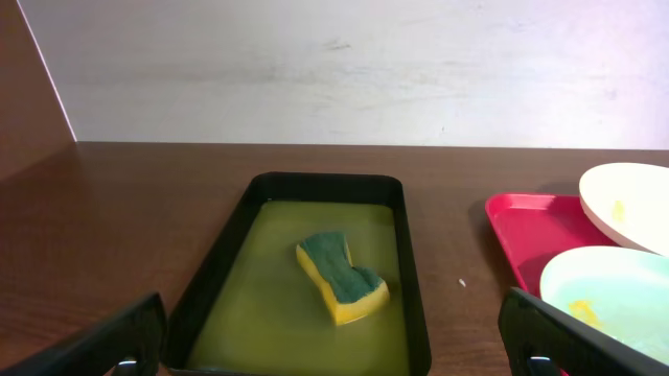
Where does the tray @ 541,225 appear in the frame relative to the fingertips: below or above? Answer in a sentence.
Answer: In the frame, the tray @ 541,225 is above the fingertips.
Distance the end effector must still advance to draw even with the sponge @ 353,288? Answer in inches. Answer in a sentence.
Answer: The approach-axis offset between the TCP and the sponge @ 353,288 is 6.1 in.
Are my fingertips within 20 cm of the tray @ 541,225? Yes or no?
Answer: No.
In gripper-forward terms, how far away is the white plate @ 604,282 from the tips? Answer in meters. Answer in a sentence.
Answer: The along-axis distance from the fingertips to the white plate @ 604,282 works out to 0.182 m.
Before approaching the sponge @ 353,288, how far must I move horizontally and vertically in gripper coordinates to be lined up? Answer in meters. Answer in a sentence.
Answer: The alignment correction needed for the sponge @ 353,288 in gripper coordinates is 0.016 m to the right and 0.134 m down.
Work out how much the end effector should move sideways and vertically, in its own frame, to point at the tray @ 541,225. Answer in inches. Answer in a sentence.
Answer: The alignment correction needed for the tray @ 541,225 in the gripper frame is 9.8 in to the right and 5.7 in down.
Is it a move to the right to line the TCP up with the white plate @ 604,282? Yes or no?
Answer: Yes.
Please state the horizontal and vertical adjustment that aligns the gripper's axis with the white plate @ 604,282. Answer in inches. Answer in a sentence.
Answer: The sideways and vertical offset from the gripper's axis to the white plate @ 604,282 is 10.3 in to the right and 6.0 in down.
